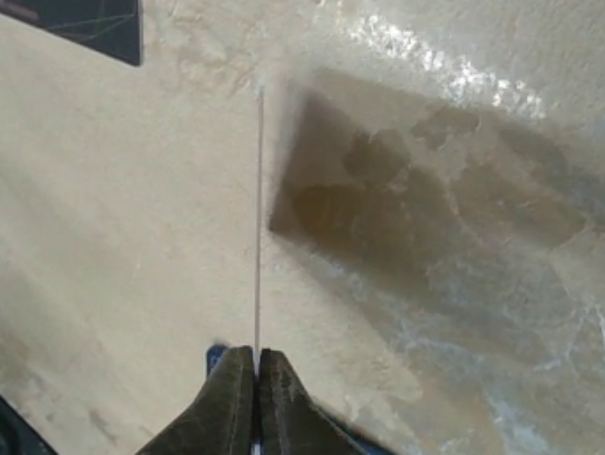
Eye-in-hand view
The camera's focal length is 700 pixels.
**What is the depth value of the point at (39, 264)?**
Depth: 0.324 m.

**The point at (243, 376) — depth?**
Roughly 0.121 m from the viewpoint.

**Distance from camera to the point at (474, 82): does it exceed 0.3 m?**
No.

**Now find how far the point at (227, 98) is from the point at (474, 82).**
Around 0.078 m, point to point.

